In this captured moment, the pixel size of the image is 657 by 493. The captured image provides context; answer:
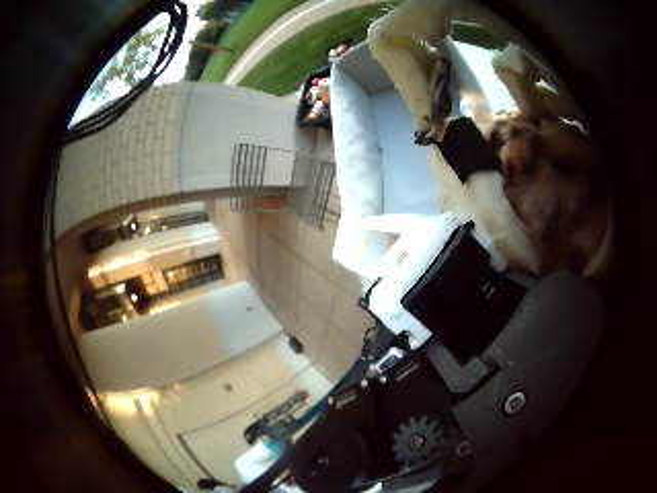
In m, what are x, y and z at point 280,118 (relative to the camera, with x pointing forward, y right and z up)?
(1.057, -0.395, 1.053)

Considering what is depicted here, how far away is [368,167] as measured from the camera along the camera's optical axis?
0.291 meters

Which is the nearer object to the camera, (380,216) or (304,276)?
(380,216)

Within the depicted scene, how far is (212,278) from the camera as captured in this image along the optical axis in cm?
448.1

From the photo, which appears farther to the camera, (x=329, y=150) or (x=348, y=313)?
(x=348, y=313)

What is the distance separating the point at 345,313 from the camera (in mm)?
1614

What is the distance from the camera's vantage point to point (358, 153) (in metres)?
0.267

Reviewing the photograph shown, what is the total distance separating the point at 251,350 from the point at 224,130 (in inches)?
133.06

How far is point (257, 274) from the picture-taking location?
3.206 metres

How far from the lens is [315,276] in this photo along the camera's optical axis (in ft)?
6.024

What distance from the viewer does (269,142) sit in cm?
109.4

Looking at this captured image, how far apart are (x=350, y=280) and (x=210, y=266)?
223.23 inches

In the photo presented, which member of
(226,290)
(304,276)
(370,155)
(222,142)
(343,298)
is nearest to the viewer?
(370,155)

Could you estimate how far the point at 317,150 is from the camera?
1.403m

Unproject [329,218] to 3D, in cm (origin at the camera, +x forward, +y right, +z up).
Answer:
(148.8, 2.3, 23.1)

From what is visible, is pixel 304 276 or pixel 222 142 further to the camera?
pixel 304 276

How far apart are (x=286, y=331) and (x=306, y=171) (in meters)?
3.048

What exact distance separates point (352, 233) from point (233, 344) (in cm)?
340.0

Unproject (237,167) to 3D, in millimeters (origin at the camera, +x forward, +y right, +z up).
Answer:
(918, -623, 523)

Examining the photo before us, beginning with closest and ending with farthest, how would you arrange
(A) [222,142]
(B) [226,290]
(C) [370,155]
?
(C) [370,155]
(A) [222,142]
(B) [226,290]

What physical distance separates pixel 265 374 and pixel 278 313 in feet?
4.030

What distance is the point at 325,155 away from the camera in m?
1.348

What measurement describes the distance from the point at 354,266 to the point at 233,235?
14.520 feet
